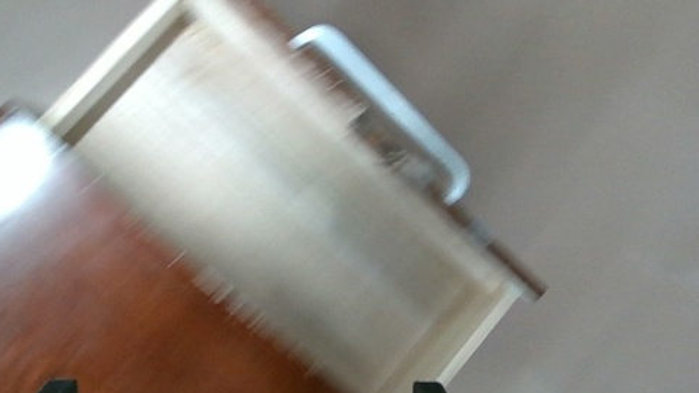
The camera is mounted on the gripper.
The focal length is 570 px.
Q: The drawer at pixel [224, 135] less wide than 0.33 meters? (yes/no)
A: Yes.
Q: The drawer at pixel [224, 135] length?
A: 0.321 meters.
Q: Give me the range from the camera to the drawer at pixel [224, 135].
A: 0.409 meters.
